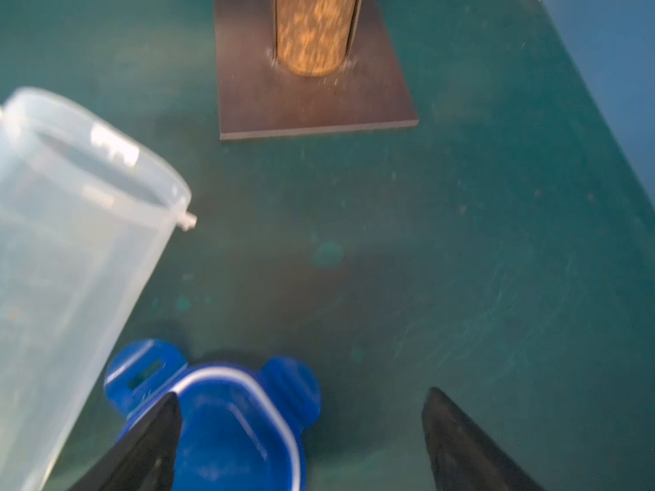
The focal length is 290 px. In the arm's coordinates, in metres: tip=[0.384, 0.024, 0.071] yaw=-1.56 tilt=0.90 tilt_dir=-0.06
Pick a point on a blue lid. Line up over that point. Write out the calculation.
Blue lid: pixel (247, 412)
Where the gripper would land: (288, 404)
Offset right in the picture: about -0.020 m
Offset up in the picture: about -0.004 m
Picture right, in the arm's axes = (cos(yaw), sin(yaw)) = (cos(-1.56), sin(-1.56)) = (0.011, -1.000)
Picture up, in the arm's axes = (-sin(yaw), cos(yaw)) = (1.000, 0.011)
Move = offset right * picture right + offset up * picture up = -0.020 * (0.011, -1.000) + (-0.004) * (1.000, 0.011) = (-0.004, 0.020) m
Goal = tip + move = (0.384, 0.024) + (-0.004, 0.020) = (0.380, 0.044) m
Length of the move = sqrt((-0.004)^2 + 0.020^2) = 0.02040 m
Lined up to begin with (within 0.02 m)? 0.02040 >= 0.02, so no
